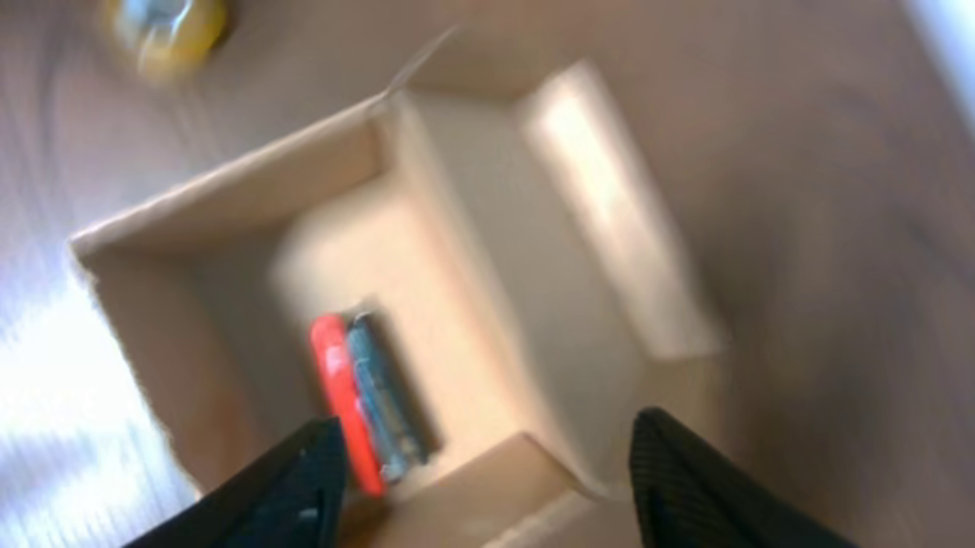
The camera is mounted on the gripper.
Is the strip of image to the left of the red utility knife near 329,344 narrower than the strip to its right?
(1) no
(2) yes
(2)
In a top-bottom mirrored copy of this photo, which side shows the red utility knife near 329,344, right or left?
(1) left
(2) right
(1)
